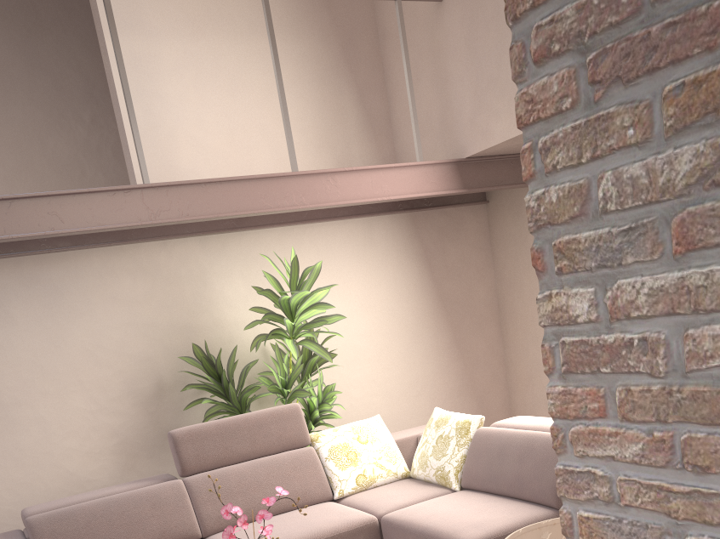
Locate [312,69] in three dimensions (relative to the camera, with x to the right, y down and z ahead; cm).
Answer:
(-32, -131, 588)

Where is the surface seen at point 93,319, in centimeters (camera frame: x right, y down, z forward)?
(-164, 30, 487)

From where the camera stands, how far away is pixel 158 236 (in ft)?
16.8

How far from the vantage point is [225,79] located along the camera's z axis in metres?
5.58

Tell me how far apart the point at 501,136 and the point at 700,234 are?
13.3 ft

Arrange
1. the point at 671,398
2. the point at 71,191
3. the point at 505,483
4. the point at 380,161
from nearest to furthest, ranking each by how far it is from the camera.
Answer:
the point at 671,398 → the point at 505,483 → the point at 71,191 → the point at 380,161

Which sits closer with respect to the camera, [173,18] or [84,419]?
[84,419]

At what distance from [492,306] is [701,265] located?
5260mm

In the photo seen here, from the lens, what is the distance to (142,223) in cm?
435

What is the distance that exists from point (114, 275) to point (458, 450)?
2.40m

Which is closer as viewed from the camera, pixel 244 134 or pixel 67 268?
pixel 67 268

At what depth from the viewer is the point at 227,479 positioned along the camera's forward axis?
4.08 metres

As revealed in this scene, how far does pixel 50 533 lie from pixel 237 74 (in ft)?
10.7

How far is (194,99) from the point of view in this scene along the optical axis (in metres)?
5.46

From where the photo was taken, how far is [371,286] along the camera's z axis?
5.79m

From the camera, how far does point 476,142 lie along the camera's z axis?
5.27m

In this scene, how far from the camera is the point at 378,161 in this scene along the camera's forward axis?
6.04 metres

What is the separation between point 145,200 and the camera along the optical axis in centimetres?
441

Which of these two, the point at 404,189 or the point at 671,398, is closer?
the point at 671,398

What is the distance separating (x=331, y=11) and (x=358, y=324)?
211cm

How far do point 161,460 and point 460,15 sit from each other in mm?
3318

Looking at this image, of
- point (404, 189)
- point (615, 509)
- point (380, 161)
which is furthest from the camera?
point (380, 161)

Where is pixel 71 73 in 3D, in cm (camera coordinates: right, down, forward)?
(-229, -148, 683)
